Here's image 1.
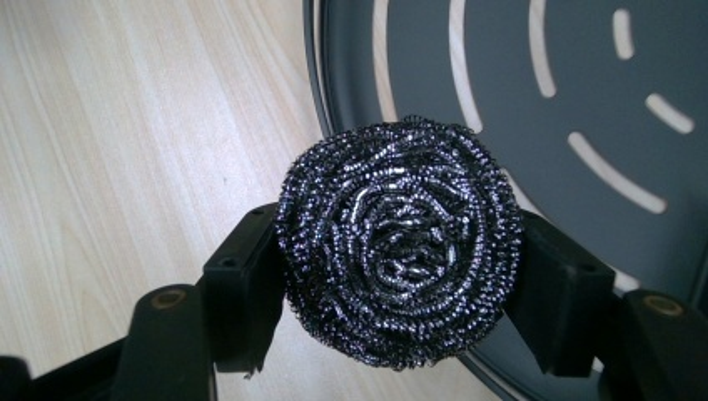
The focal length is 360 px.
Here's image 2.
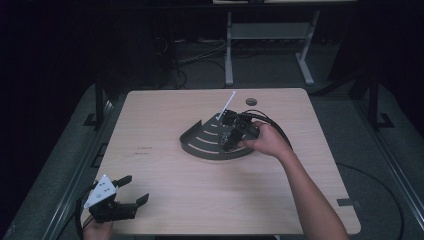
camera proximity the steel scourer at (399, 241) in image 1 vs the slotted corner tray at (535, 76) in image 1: the steel scourer
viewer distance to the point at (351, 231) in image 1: 0.066 metres
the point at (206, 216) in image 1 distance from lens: 0.203 metres
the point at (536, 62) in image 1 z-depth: 0.184 metres
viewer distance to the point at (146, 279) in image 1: 0.205 metres
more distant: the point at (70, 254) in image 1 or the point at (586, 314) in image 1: the point at (70, 254) in image 1
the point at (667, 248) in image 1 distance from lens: 0.172 metres
